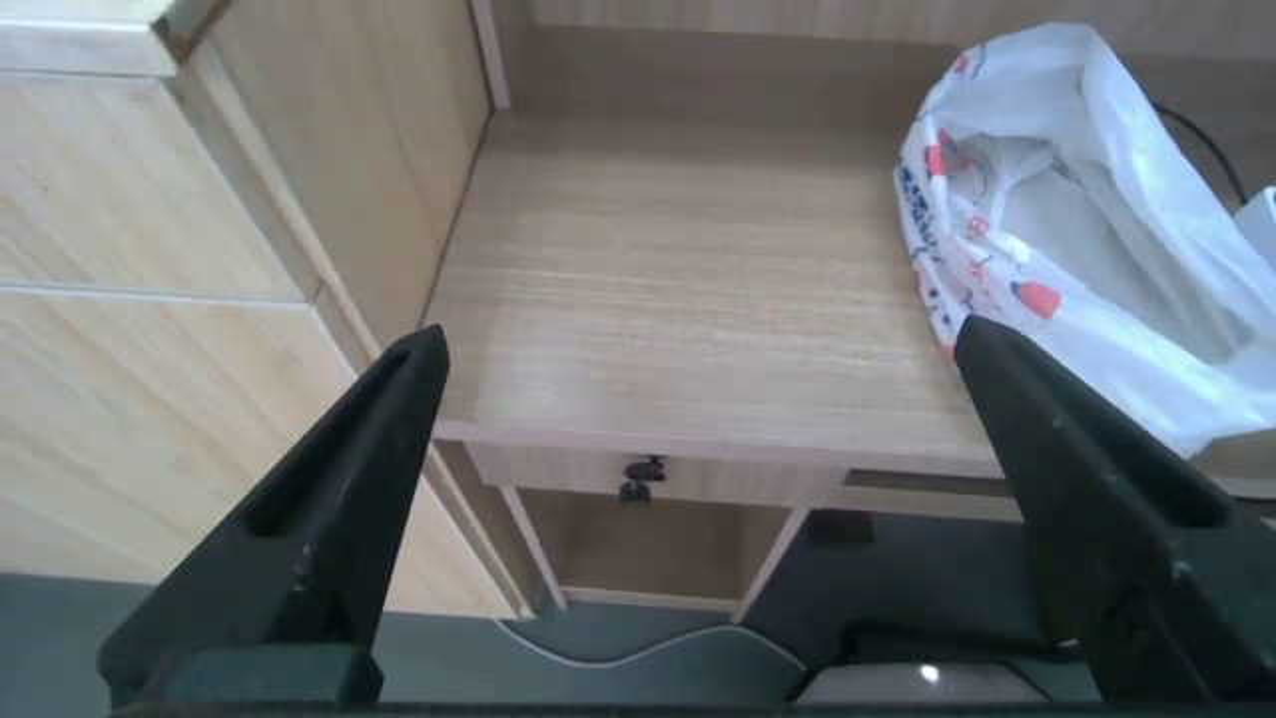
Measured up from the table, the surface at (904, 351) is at 0.000 metres.
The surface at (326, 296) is 0.100 metres above the table.
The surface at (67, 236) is 0.148 metres above the table.
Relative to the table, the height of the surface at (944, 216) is 0.064 metres.
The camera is 0.378 metres above the table.
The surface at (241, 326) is 0.084 metres above the table.
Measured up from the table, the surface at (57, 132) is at 0.209 metres.
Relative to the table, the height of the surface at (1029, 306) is 0.067 metres.
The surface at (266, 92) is 0.205 metres above the table.
